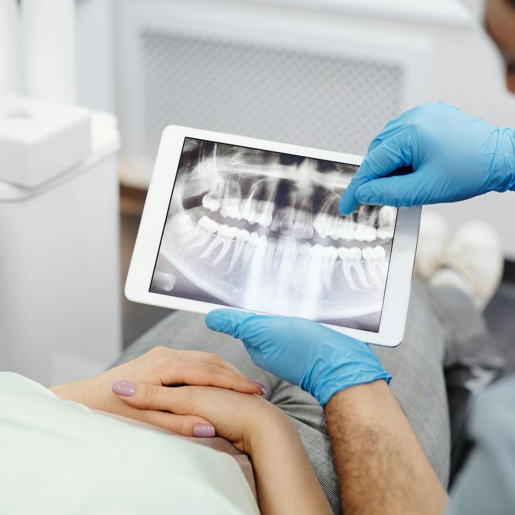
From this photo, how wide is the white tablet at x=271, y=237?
About 153 mm
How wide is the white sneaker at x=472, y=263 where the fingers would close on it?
About 95 mm
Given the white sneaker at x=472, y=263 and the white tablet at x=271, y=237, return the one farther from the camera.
The white sneaker
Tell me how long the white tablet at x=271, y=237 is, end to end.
About 247 mm
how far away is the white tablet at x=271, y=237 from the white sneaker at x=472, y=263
About 626 mm
